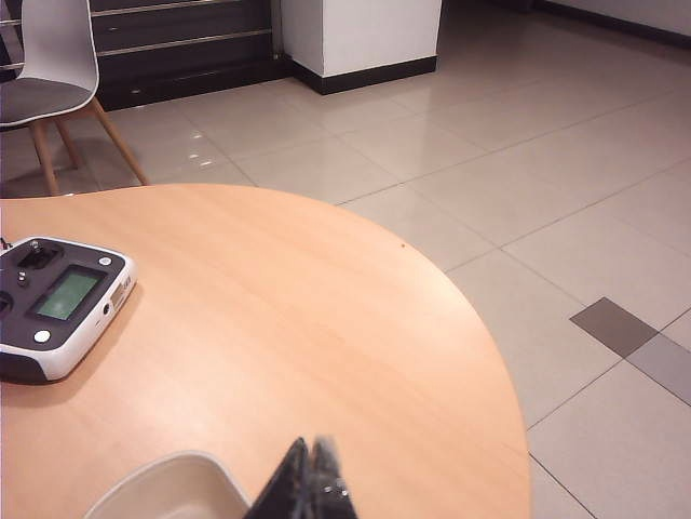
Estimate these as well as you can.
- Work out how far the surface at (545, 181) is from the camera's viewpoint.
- 8.0 feet
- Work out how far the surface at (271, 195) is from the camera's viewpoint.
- 2.6 feet
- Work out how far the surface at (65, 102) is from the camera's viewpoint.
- 6.0 feet
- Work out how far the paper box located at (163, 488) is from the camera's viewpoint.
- 1.3 feet
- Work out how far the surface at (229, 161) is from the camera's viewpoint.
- 8.2 feet
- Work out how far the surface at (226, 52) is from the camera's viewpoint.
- 10.8 feet
